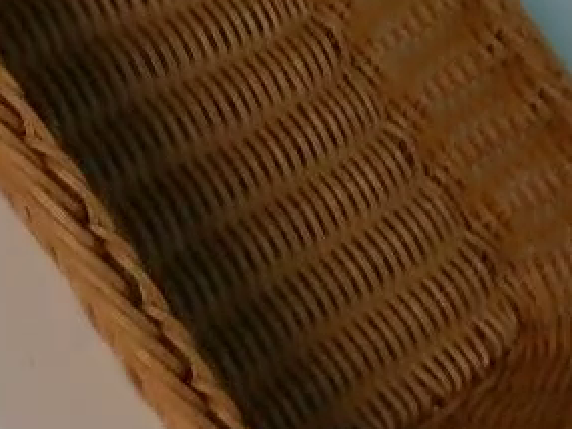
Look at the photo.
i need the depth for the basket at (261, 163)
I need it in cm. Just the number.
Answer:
43.4
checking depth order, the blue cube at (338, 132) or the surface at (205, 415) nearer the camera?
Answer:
not in the image
